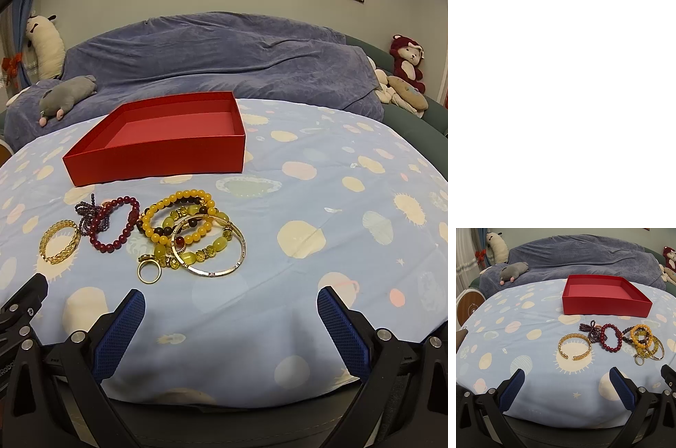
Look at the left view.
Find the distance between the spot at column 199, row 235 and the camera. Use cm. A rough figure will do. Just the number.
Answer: 18
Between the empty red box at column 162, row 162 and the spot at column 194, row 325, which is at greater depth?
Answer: empty red box at column 162, row 162
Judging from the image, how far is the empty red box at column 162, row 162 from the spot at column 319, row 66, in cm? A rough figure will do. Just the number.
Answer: 130
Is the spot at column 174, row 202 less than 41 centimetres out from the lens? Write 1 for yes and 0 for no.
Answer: 1
